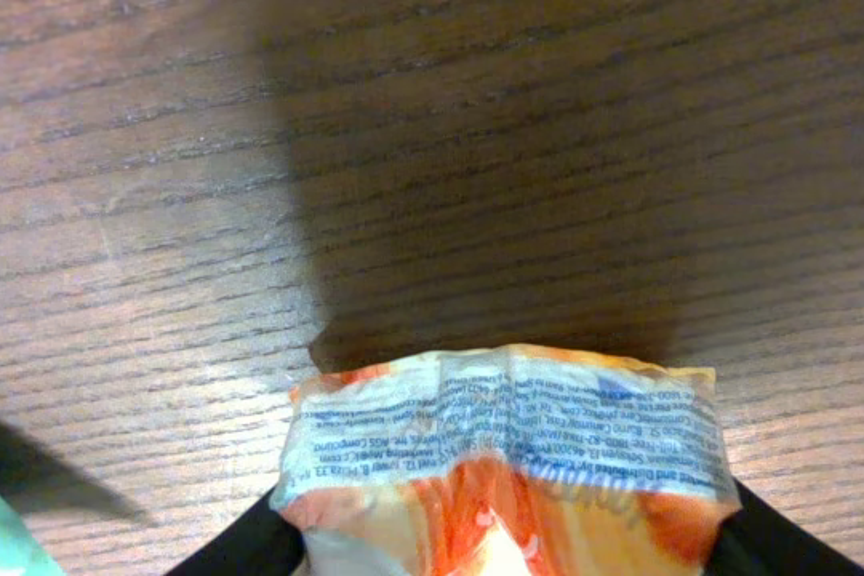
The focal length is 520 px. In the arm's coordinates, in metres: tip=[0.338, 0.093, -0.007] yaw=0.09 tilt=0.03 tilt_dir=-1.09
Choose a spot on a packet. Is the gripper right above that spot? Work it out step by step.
Packet: at (519, 458)
Going straight down, the gripper lands at: (487, 454)
Error right in the picture ≈ 0.004 m
Error up in the picture ≈ 0.025 m
Picture right, in the arm's axes = (cos(yaw), sin(yaw)) = (cos(0.09), sin(0.09)) = (0.996, 0.090)
Picture up, in the arm's axes = (-sin(yaw), cos(yaw)) = (-0.090, 0.996)
Move = error right × picture right + error up × picture up = 0.004 × (0.996, 0.090) + 0.025 × (-0.090, 0.996) = (0.002, 0.025) m
New position = tip + move = (0.338, 0.093) + (0.002, 0.025) = (0.340, 0.118) m
Distance to move = √(0.002² + 0.025²) = 0.025 m
Lined up (within 0.02 m)? 0.025 ≥ 0.02, so no
